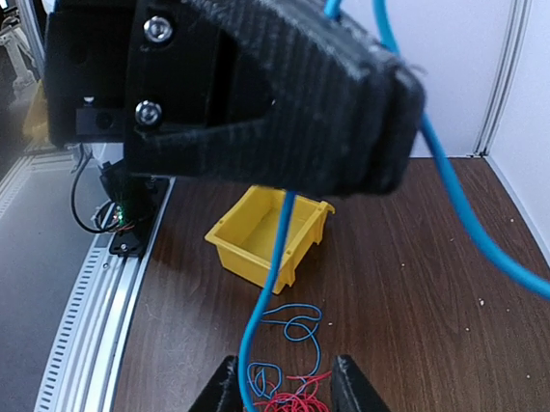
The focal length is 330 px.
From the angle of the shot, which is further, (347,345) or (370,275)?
(370,275)

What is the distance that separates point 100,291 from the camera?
1.538 ft

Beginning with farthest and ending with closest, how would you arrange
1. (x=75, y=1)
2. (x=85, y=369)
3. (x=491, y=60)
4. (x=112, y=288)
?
(x=491, y=60) → (x=112, y=288) → (x=85, y=369) → (x=75, y=1)

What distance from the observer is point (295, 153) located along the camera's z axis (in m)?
0.039

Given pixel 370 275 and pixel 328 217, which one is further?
pixel 328 217

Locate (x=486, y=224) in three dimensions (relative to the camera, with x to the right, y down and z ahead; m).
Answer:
(0.391, 0.036, 0.518)

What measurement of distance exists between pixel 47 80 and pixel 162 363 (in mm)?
406

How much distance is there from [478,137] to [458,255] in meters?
0.386

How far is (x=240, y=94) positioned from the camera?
72mm

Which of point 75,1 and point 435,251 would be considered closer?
point 75,1

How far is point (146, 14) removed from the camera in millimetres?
64

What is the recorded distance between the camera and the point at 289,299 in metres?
0.453

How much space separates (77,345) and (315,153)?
518 mm

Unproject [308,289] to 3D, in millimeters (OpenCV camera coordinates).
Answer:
(48, 122, 463)

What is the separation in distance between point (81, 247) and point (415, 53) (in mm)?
746

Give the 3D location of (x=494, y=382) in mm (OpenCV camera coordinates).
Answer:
(290, 238, 324)

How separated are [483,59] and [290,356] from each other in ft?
2.241

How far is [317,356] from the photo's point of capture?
38.8 centimetres

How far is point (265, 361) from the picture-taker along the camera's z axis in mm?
389

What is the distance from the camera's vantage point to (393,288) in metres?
0.450

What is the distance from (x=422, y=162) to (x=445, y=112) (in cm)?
13.7

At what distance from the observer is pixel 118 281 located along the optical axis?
48.5cm

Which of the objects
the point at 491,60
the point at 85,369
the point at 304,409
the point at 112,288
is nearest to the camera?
the point at 304,409
